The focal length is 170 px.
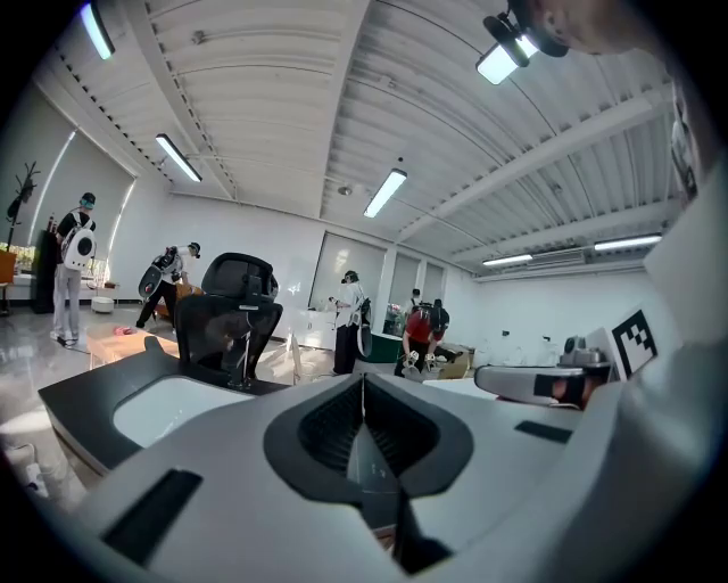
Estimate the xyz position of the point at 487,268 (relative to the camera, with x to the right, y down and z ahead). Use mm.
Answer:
(3561, -649, 4312)

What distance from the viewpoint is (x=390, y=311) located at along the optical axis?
164.37 inches

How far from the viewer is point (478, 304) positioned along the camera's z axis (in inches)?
186.62

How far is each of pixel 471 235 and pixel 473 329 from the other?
295.1 centimetres

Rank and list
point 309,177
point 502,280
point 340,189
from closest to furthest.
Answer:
point 340,189, point 309,177, point 502,280

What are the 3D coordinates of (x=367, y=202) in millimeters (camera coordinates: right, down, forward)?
(74, -1631, 2950)

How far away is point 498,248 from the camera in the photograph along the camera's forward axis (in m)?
3.121

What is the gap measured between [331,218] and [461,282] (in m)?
3.959

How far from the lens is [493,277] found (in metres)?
4.156

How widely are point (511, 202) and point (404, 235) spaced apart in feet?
7.297

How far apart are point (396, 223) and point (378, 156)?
1.781 metres

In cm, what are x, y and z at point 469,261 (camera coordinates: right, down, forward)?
(290.5, -81.0, 427.3)

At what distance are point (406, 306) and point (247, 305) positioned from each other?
3.949m

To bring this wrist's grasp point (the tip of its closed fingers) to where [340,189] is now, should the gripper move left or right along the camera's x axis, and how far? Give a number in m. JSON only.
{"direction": "left", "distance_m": 0.325}

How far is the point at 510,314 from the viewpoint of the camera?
3722 mm

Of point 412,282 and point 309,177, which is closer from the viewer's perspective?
point 309,177

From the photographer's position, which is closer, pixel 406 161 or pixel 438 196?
pixel 406 161

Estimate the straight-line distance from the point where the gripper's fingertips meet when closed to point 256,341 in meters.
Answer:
0.874

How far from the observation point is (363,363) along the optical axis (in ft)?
10.056

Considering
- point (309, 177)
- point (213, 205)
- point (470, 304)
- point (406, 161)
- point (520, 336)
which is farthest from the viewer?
point (470, 304)

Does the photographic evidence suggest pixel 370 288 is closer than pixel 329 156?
No

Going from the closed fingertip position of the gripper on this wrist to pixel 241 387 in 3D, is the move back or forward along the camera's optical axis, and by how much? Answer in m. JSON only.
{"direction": "forward", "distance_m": 0.320}

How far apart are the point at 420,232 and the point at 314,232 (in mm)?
2395

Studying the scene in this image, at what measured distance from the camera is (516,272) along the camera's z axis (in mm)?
3474

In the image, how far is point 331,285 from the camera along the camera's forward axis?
3839mm

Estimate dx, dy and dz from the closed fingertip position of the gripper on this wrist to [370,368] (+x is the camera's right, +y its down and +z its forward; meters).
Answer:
(0.104, 1.338, 2.795)

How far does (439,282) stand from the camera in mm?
4594
